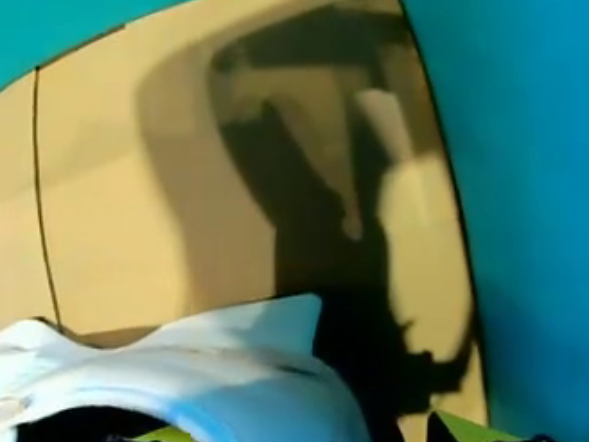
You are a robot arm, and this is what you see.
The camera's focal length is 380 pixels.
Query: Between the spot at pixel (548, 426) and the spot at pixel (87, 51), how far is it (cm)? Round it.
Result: 28 centimeters
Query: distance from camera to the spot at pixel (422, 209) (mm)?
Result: 161 millimeters
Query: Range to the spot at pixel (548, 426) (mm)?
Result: 94 millimeters
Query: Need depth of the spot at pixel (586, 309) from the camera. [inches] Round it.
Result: 3 inches
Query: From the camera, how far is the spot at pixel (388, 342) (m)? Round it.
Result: 0.16 meters
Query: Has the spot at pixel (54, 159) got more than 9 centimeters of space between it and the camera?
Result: yes
